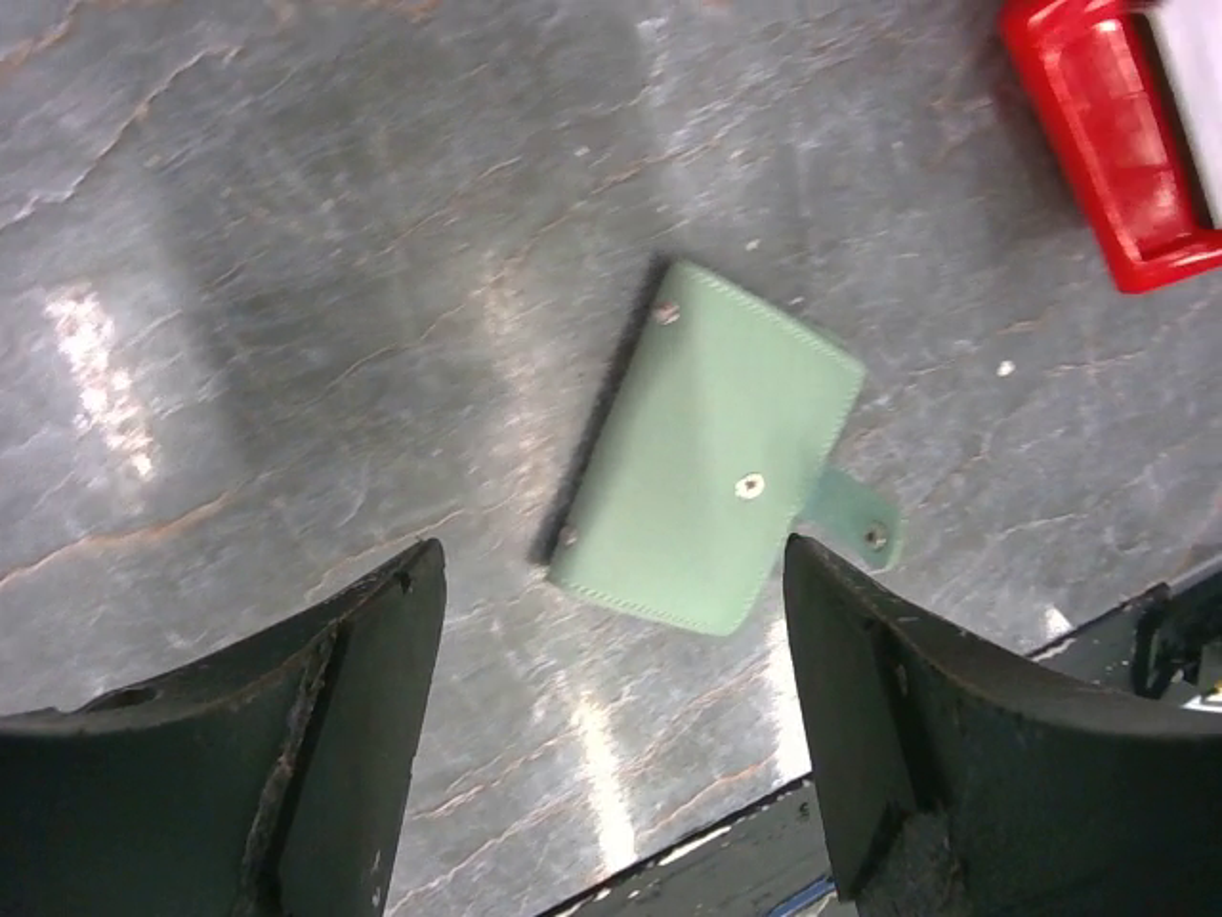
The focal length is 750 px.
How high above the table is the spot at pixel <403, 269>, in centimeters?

0.0

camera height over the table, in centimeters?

20.4

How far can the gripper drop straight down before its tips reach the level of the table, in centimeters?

8.0

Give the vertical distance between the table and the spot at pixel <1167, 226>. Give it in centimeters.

4.2

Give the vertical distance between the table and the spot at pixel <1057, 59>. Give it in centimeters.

3.3

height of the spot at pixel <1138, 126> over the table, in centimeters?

4.3

